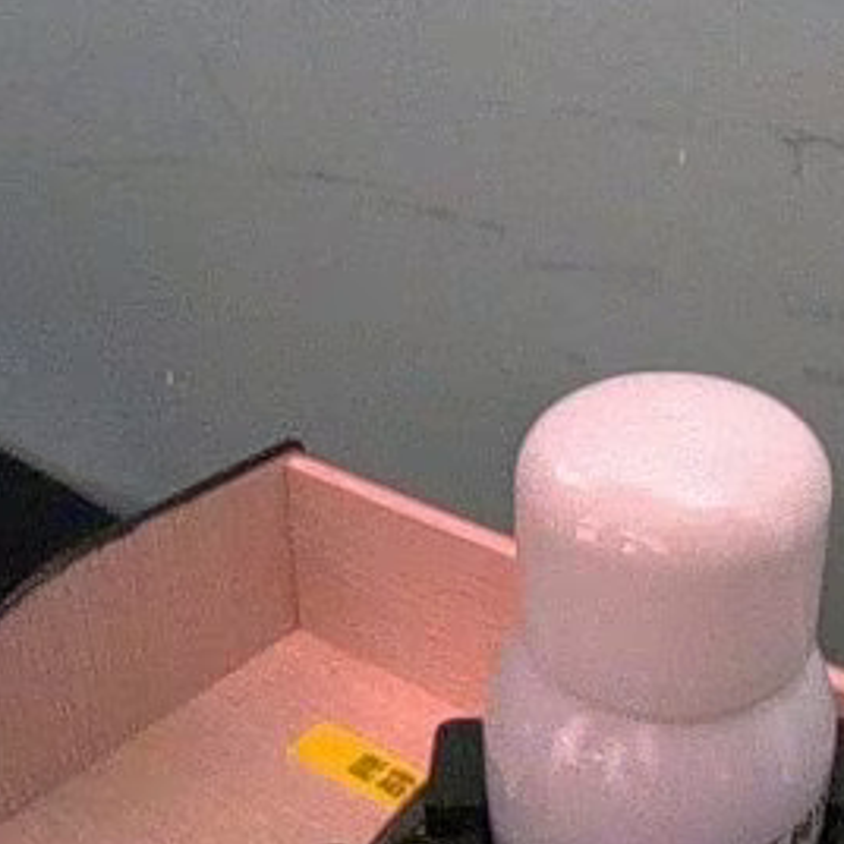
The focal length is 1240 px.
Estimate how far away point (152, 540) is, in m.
0.292
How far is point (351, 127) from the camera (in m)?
0.392
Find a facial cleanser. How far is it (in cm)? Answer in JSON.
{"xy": [666, 565], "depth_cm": 11.8}
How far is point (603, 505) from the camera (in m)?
0.119
